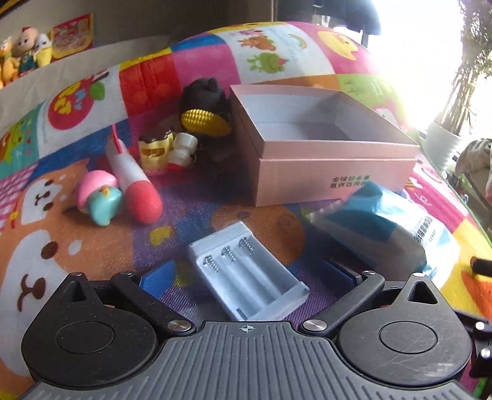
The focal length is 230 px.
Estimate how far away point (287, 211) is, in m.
0.215
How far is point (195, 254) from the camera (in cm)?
15.0
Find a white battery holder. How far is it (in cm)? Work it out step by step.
Position in the image: (246, 277)
Endpoints: (215, 298), (272, 254)
Apparent span = sqrt((272 - 215)**2 + (298 - 254)**2) = 72 px
Physical span ~ 4.5 cm
Distance = focal length * physical span / apparent span = 230 * 4.5 / 72 = 14.4 cm
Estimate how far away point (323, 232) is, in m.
0.196
